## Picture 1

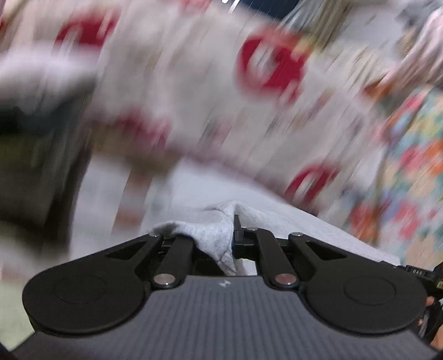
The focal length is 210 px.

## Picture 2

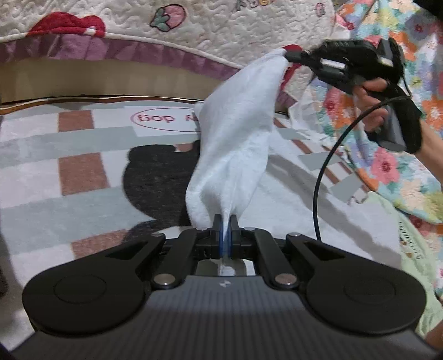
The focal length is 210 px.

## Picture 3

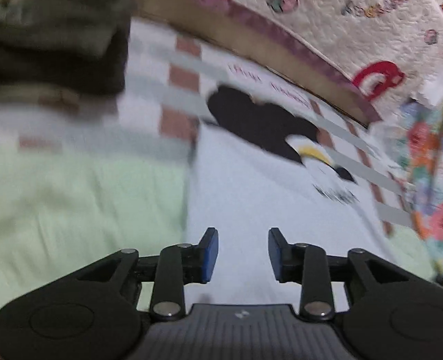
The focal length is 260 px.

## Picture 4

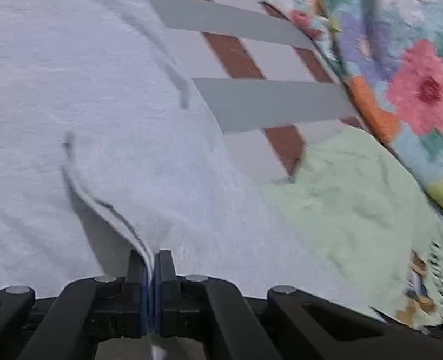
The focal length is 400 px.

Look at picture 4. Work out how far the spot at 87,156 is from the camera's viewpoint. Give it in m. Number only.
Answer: 0.220
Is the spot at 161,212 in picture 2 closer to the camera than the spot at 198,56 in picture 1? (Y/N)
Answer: Y
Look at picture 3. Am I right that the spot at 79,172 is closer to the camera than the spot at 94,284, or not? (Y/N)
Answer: N
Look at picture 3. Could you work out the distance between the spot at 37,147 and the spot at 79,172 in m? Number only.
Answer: 0.095
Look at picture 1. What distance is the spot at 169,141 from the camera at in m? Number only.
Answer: 0.590
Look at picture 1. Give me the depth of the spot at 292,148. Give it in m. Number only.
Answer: 0.677
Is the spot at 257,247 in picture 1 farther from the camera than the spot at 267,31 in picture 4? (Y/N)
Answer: N
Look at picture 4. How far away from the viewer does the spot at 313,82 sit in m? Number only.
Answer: 0.566
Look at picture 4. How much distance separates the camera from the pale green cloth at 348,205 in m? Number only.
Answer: 0.364
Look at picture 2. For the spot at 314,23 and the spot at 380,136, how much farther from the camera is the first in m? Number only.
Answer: 0.301
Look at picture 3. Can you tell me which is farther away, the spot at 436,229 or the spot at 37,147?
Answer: spot at 436,229
